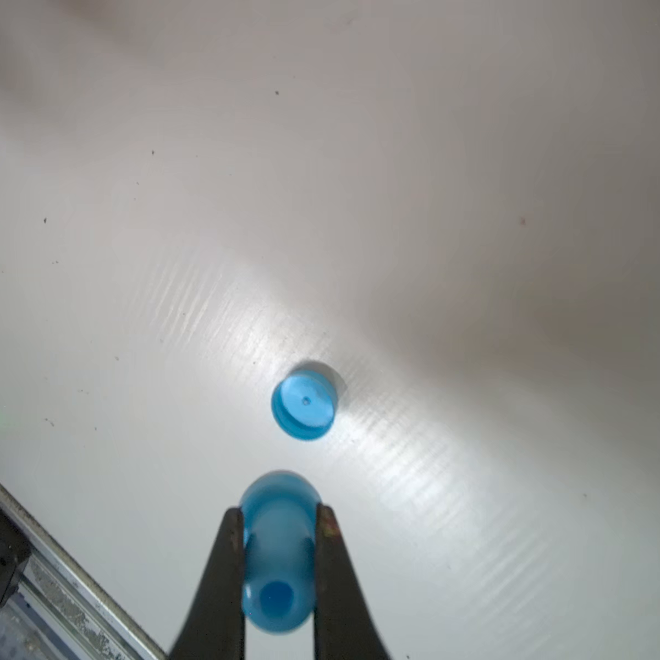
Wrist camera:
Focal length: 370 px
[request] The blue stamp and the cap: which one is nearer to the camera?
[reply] Looks like the blue stamp.
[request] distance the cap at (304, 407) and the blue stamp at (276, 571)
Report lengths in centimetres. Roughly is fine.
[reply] Best guess: 7 cm.
